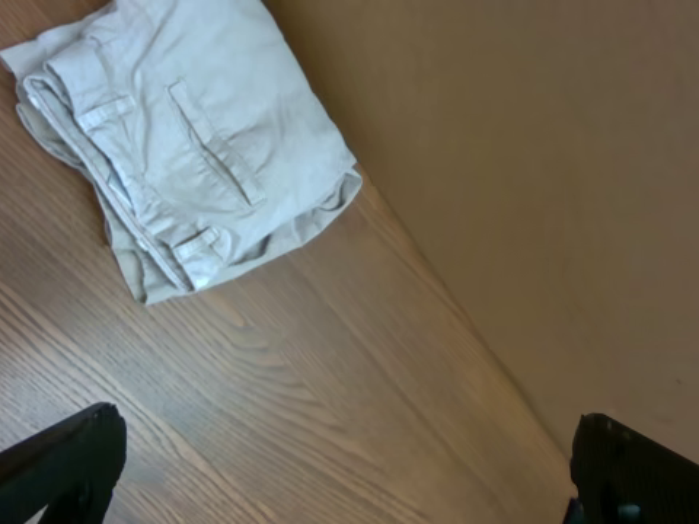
how much left or right till im lined up with the cloth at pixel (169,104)
(Unit: metres) Leave out the unit. Use signs: + is right.
Answer:
-0.164
I need the approach-axis distance from the fingertips to the cloth. (Unit: metres) Leave out the unit.
Answer:
0.372
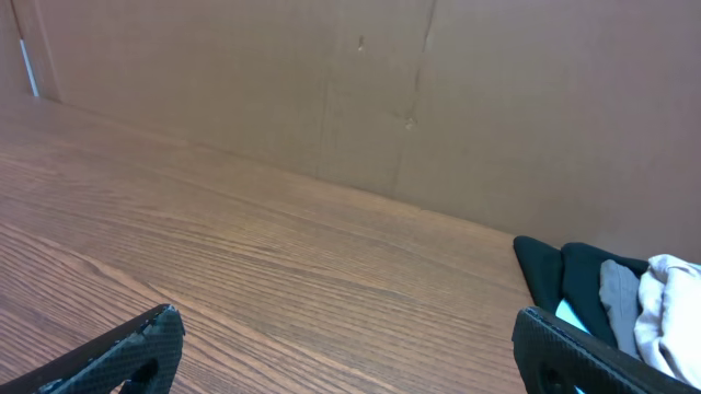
how much left or right till im lined up with the pale cloth at pixel (668,324)
(Unit: metres) Leave out the unit. Count right as positive.
Answer:
+0.304
I need the approach-axis distance from the fingertips to the pale cloth at pixel (668,324). (Unit: metres) Leave out the unit.
Answer:
0.184
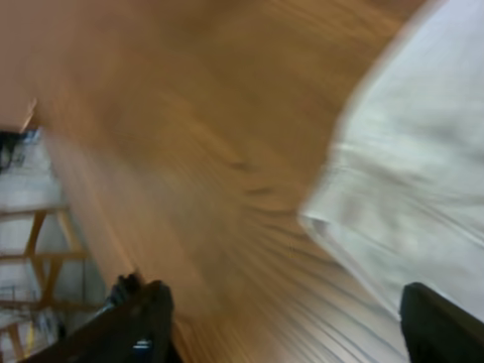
how much left or right till im lined up with the pale cloth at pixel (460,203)
(Unit: metres) Leave out the unit. Use signs: + is right.
Answer:
+0.106
I need the approach-axis distance from the fingertips to the pale cloth. (Unit: metres) Leave out the unit.
Answer:
0.103
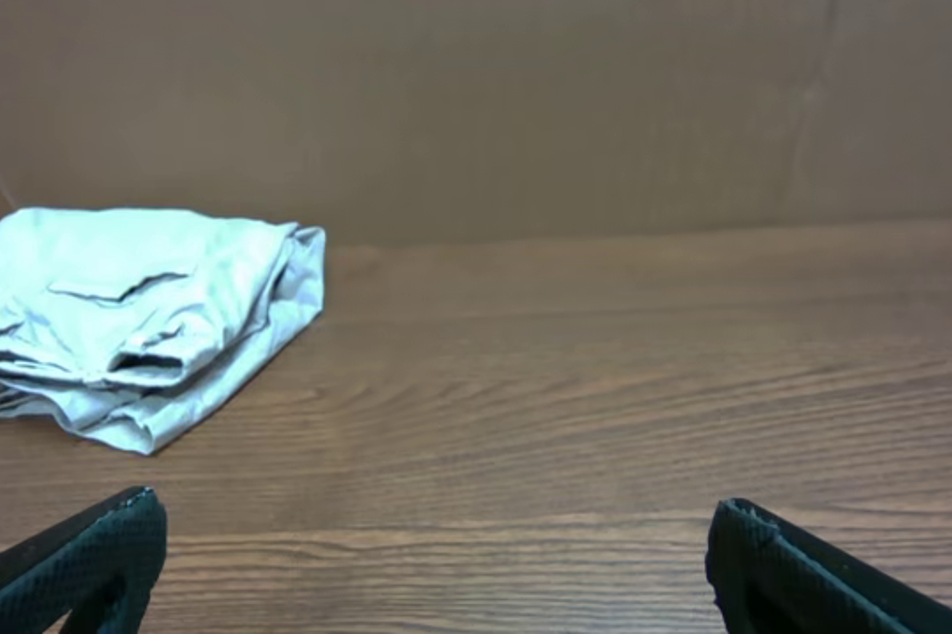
how much left or right till im lined up with the cloth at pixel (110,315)
(Unit: metres) Leave out the unit. Count right as positive.
Answer:
-0.247
I need the approach-axis distance from the fingertips to the cloth. (Unit: metres) Leave out the unit.
Answer:
0.312
